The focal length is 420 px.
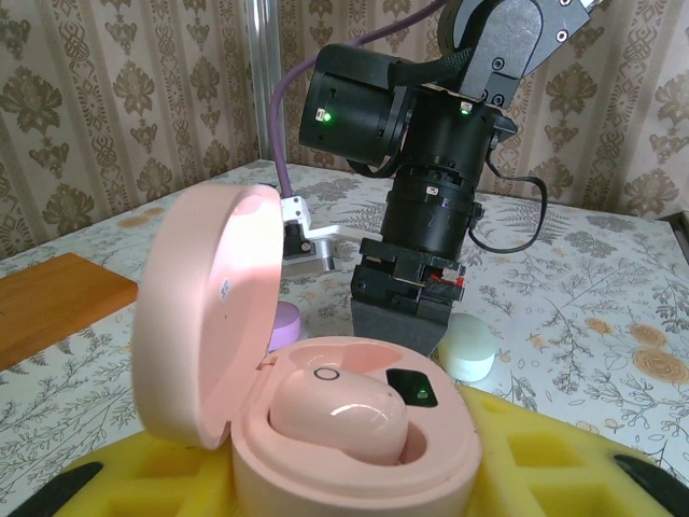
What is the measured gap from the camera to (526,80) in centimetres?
63.1

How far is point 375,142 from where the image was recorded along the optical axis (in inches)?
10.32

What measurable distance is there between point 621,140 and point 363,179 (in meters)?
0.399

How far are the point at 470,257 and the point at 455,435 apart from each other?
0.434 meters

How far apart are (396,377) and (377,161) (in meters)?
0.203

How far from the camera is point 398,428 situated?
0.068 meters

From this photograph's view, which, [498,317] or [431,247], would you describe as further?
[498,317]

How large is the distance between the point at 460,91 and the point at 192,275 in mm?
216

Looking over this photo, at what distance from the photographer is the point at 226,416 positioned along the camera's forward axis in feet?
0.234

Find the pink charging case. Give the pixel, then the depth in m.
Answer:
(355, 458), 0.065 m

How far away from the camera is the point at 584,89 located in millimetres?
604

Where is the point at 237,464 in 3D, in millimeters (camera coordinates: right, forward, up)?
(-17, 65, -32)

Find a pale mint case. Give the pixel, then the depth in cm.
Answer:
[469,347], 31.4 cm

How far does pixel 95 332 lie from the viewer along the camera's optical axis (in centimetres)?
36.1

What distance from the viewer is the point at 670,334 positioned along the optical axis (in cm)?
36.2

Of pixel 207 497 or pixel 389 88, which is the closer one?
pixel 207 497

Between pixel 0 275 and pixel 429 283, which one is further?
pixel 0 275

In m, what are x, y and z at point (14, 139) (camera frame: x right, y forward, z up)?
(-0.383, 0.477, 0.137)

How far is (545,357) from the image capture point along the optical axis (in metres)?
0.336
